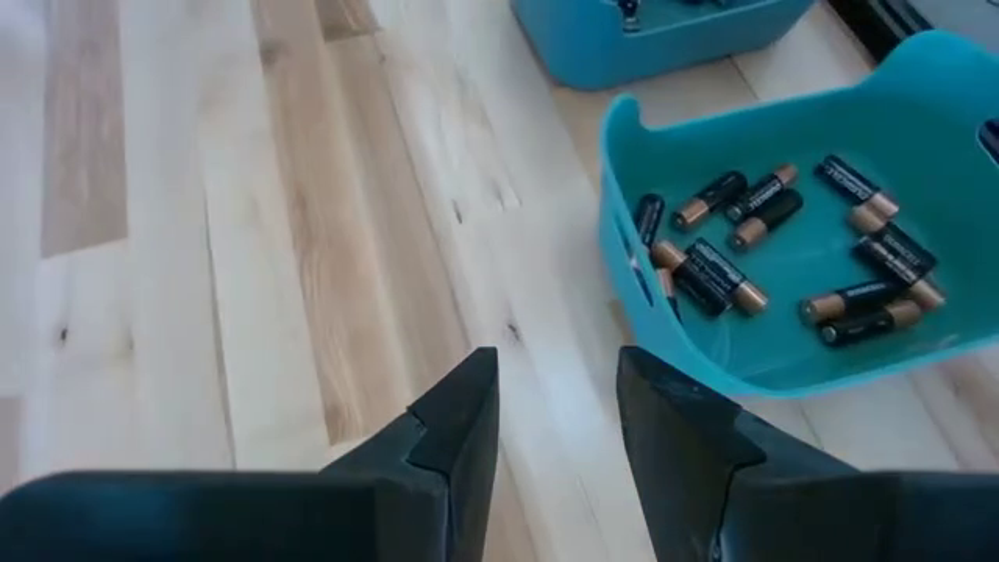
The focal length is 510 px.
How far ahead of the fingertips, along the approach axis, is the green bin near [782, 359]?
13.2 centimeters.
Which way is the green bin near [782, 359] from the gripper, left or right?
Right.
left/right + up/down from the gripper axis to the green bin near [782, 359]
Right 12.9 centimeters; down 6.9 centimeters.
